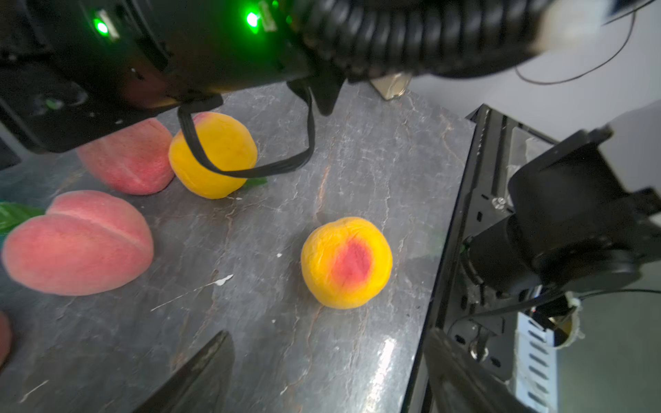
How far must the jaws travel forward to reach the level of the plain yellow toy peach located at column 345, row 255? approximately 7.8 cm
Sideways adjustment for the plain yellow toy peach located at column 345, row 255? right by 1.3 cm
